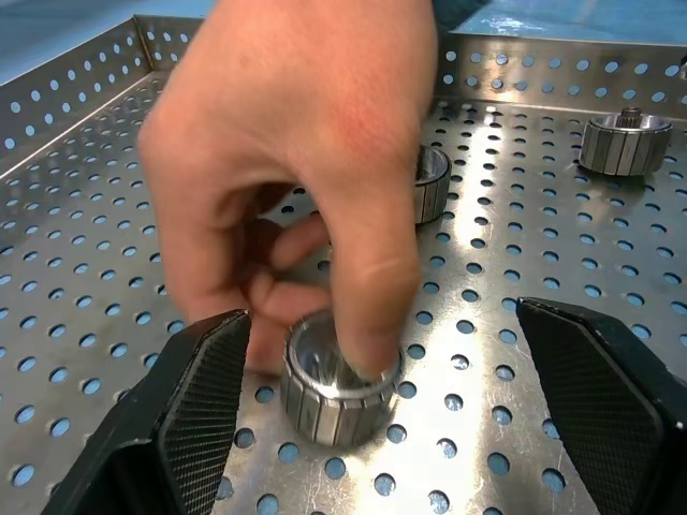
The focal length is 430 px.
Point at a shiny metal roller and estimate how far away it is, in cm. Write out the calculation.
Pixel: (335, 408)
Edge pixels: (285, 367), (393, 393)
Apparent span = √((393 − 285)² + (393 − 367)²) = 111 px
Actual span ≈ 3.4 cm
Distance = focal length × actual span ÷ apparent span = 430 × 3.4 ÷ 111 = 13.2 cm
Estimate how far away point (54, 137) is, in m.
0.274
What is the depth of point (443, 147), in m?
0.251
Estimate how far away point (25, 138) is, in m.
0.256
